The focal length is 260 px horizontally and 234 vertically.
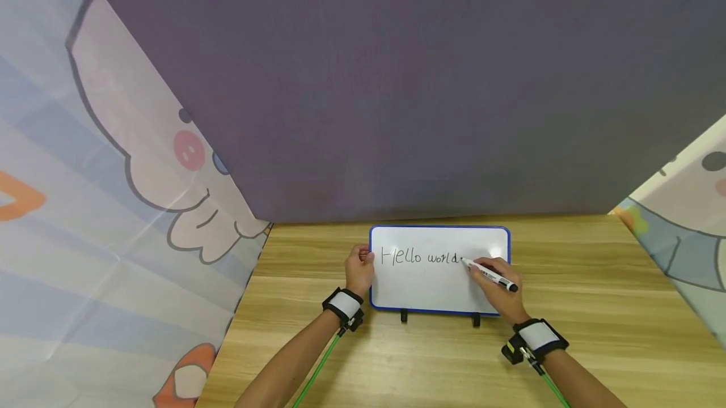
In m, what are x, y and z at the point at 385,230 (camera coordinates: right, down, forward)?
(0.045, 0.067, 0.577)

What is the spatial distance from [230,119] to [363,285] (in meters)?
0.449

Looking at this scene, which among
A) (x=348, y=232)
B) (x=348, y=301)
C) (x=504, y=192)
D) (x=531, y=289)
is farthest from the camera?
(x=348, y=232)

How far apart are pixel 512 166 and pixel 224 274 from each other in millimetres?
728

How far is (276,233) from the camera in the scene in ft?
2.569

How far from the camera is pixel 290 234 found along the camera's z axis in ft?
2.560

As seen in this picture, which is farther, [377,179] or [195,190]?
[377,179]

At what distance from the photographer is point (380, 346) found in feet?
1.810

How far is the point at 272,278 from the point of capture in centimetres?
67.2

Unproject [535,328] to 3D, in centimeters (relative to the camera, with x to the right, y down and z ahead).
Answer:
(27.5, 22.4, 41.3)

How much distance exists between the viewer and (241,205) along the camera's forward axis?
659mm

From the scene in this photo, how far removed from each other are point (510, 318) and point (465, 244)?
17.0 cm

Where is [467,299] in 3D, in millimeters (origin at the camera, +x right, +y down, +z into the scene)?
(219, 229, 550)

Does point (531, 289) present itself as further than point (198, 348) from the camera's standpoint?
Yes

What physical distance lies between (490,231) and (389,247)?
22.0 centimetres

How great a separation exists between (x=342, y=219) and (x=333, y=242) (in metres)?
0.077

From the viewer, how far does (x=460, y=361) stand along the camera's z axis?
513mm

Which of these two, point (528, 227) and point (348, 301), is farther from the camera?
point (528, 227)

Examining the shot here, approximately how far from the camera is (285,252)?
0.732 metres

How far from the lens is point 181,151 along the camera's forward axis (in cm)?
47.8

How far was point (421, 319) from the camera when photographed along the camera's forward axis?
0.567 meters

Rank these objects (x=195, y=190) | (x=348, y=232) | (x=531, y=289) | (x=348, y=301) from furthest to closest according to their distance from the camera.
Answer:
1. (x=348, y=232)
2. (x=531, y=289)
3. (x=195, y=190)
4. (x=348, y=301)

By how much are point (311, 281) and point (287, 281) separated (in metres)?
0.064
